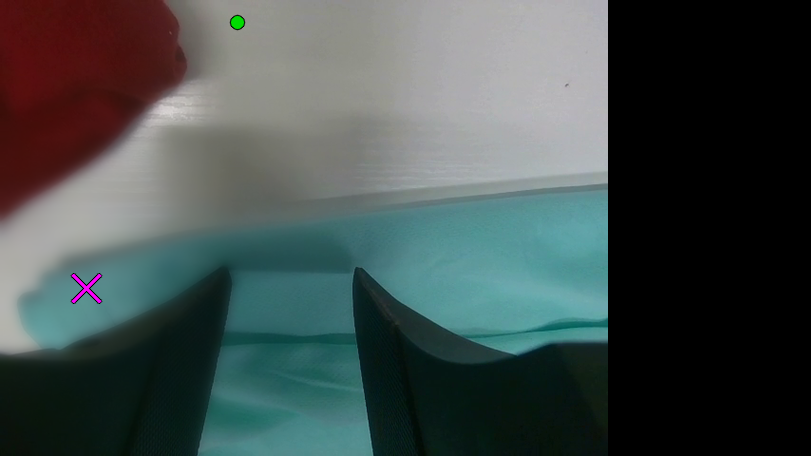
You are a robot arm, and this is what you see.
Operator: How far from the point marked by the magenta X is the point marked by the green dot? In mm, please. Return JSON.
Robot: {"value_mm": 111}
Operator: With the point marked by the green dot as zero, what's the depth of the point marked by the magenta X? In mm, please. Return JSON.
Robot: {"value_mm": 20}
